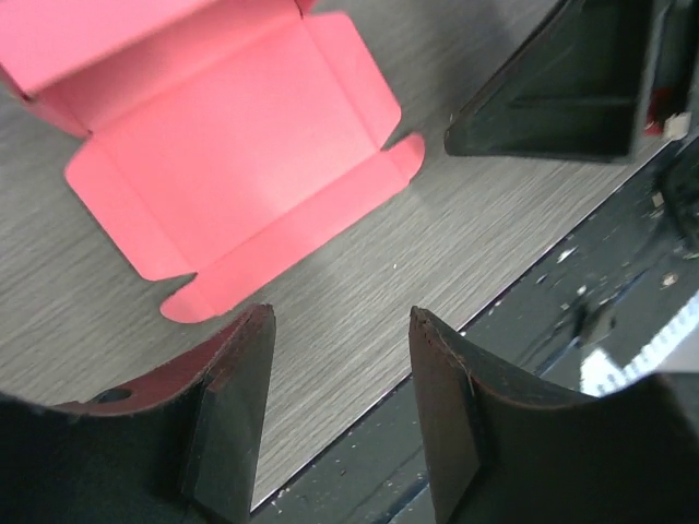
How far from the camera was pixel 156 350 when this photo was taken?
210 mm

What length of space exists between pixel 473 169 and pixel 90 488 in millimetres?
247

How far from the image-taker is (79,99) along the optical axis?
0.19 m

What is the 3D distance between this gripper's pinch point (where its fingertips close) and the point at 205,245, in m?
0.10

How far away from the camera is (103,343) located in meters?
0.20

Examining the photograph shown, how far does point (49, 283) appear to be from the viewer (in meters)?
0.19

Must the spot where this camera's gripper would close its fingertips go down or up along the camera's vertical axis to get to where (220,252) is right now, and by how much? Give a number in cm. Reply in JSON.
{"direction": "up", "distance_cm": 2.4}

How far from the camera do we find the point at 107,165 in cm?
19.8

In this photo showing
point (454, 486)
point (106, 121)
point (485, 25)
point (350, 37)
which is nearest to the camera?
point (454, 486)

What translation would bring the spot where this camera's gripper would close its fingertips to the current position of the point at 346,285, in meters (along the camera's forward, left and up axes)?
(0.089, -0.001, 0.006)

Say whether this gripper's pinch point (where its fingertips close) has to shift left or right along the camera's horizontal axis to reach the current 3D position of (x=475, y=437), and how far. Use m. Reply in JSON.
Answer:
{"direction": "right", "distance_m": 0.026}

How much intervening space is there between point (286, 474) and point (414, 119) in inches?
8.30

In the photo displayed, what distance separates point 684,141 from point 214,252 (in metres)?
0.33

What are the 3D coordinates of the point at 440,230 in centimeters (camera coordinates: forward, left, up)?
(25.3, -5.3, 2.0)

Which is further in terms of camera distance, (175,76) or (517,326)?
(517,326)

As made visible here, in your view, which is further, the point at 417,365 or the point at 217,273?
the point at 217,273

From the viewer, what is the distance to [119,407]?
0.06 metres

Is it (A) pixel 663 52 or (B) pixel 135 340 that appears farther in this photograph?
(B) pixel 135 340

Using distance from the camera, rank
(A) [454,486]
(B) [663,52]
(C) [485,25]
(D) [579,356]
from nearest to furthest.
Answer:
1. (A) [454,486]
2. (B) [663,52]
3. (C) [485,25]
4. (D) [579,356]

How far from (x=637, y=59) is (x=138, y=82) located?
0.686ft

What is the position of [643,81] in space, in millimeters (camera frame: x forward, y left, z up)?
(154, -106, 66)

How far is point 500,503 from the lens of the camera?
0.229 ft

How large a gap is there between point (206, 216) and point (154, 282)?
4.1 cm

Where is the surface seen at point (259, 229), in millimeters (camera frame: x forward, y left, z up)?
(221, 47, 18)

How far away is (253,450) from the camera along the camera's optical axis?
120mm

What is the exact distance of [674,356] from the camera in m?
0.32

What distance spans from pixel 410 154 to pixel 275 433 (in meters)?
0.17
